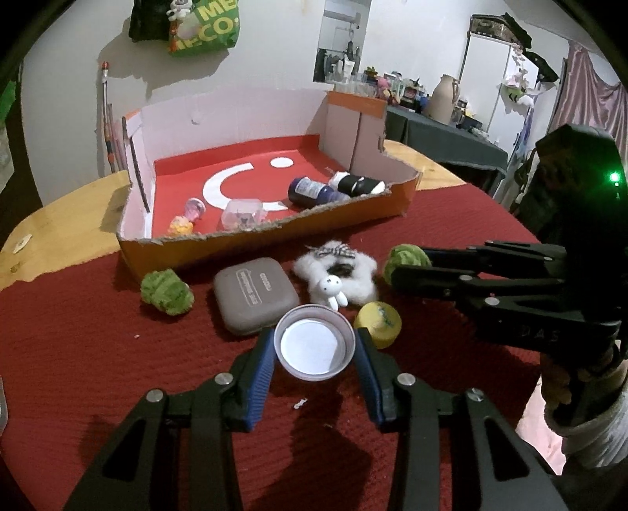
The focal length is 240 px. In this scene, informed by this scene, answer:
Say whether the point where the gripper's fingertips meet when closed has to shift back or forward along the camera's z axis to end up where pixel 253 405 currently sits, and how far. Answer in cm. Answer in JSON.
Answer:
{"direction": "back", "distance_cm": 5.8}

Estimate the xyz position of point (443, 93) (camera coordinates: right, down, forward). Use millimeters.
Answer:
(696, -967, 889)

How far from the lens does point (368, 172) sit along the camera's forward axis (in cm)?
29.2

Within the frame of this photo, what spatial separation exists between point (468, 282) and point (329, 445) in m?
0.109

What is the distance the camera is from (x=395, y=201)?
217mm

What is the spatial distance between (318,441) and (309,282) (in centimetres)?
10.0

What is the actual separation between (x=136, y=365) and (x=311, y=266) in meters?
0.137

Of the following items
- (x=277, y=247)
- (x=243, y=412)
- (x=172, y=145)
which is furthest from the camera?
(x=172, y=145)

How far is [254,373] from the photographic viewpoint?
83mm

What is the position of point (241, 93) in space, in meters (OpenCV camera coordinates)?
(-0.099, -0.244, 0.250)

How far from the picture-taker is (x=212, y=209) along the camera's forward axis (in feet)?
0.724

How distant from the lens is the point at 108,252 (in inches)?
6.85

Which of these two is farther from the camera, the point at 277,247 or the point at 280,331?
the point at 277,247

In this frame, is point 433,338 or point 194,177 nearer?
point 433,338

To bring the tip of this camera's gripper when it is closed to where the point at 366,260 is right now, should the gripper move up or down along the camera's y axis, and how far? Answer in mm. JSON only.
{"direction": "up", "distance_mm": 44}

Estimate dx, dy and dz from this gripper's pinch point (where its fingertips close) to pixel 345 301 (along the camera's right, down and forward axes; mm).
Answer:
(20, -17, 22)

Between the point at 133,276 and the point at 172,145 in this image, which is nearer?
the point at 133,276

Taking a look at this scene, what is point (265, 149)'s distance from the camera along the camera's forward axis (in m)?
0.323

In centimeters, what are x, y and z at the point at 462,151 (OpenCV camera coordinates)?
(77.8, -63.9, 97.5)

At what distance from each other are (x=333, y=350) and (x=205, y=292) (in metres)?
0.098

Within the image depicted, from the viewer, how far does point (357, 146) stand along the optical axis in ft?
0.966

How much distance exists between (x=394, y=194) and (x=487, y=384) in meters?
0.176

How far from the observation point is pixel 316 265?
0.167 metres

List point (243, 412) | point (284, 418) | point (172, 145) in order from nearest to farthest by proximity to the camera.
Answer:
point (243, 412), point (284, 418), point (172, 145)

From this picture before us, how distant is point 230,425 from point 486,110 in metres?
2.211

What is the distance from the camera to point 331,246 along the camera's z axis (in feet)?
0.607

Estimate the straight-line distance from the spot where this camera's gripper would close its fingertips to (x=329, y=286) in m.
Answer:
0.033
